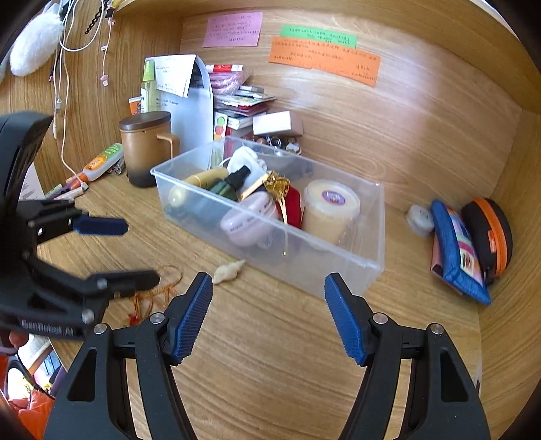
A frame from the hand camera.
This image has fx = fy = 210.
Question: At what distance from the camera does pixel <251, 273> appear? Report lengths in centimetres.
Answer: around 21.1cm

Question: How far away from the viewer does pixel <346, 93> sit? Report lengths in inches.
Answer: around 11.5in

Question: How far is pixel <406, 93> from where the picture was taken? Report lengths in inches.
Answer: around 9.4in

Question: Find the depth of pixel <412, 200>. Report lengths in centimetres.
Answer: around 33.4cm

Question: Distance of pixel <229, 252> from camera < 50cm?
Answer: yes

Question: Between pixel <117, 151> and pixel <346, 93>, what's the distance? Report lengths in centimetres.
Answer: around 44.5cm

